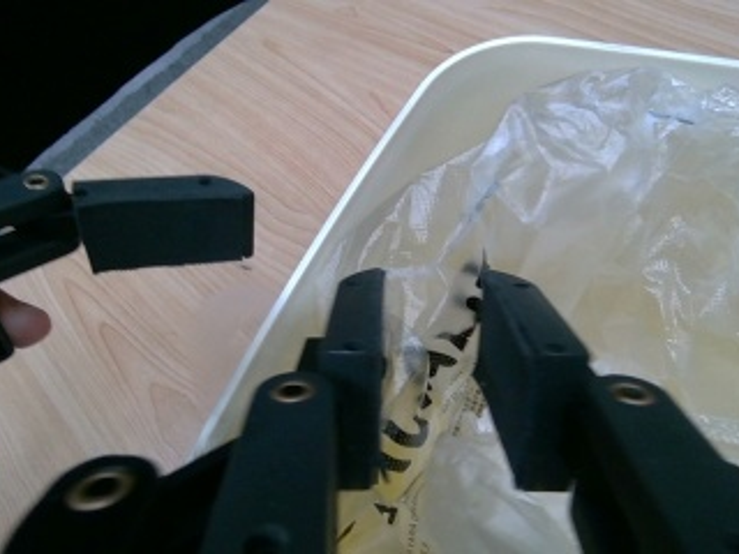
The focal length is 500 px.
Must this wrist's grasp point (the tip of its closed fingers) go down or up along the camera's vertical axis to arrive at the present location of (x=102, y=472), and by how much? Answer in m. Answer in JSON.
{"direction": "down", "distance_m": 0.017}

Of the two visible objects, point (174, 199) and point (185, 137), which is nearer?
point (174, 199)

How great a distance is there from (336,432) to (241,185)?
81mm

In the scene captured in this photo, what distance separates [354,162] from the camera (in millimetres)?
314

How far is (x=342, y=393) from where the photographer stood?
0.073 metres

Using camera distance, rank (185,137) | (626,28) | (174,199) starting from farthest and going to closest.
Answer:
(185,137) → (626,28) → (174,199)

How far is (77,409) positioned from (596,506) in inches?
11.69

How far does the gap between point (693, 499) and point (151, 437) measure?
27.0 centimetres

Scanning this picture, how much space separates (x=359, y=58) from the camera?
1.169ft

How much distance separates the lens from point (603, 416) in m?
0.063

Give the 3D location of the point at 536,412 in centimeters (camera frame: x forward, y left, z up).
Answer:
(7.3, -2.5, -2.0)

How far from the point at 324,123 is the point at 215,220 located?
0.225 meters

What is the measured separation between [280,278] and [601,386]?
0.774 ft

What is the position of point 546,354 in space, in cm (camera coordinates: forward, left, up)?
(7.1, -2.5, -1.1)

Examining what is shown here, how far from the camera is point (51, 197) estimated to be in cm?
11.3

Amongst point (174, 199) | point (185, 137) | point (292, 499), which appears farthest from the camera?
point (185, 137)

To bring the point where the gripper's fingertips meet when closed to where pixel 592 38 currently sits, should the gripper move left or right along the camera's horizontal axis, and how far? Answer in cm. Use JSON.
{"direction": "right", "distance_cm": 12.9}

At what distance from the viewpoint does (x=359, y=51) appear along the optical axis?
0.360 m

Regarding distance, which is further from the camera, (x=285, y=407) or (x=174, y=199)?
(x=174, y=199)

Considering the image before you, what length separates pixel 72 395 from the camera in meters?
0.291

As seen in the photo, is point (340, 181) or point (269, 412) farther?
point (340, 181)

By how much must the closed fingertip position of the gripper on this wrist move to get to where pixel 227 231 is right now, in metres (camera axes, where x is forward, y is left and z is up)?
(0.019, 0.050, 0.018)

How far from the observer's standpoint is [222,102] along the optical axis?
370 millimetres

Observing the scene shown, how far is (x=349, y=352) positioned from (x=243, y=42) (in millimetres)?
392

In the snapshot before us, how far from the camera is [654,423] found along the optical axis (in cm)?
6.1

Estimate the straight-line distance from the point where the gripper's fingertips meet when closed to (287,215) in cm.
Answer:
21.0

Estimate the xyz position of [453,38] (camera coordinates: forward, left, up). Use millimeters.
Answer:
(343, -58, 165)
